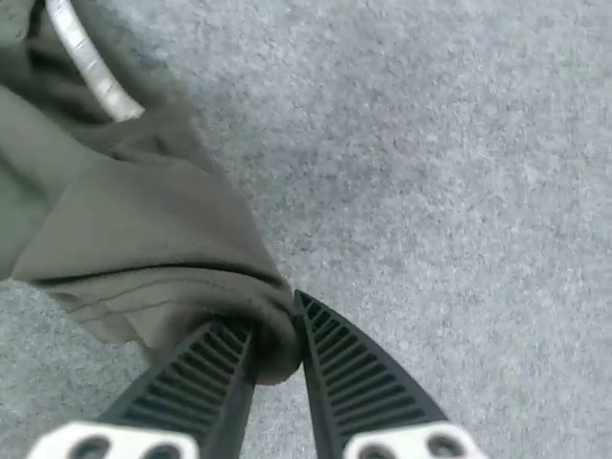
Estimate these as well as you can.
Prompt: Give me the range from the camera to the spot at pixel x=200, y=411.
Response: 8.5 cm

Prompt: Give me the range from the camera to the spot at pixel x=323, y=334.
Response: 11.4 cm

Prompt: Give me the range from the camera to the spot at pixel x=380, y=282.
Response: 31.0 cm

Prompt: Give me the range from the camera to the spot at pixel x=561, y=135.
Response: 36.4 cm

Prompt: Give me the range from the camera to the spot at pixel x=587, y=411.
Response: 38.2 cm

Prompt: Give me the range from the camera to the spot at pixel x=428, y=222.
Response: 32.2 cm

Prompt: Distance of the spot at pixel x=176, y=390 from the lens?
Response: 8.8 cm

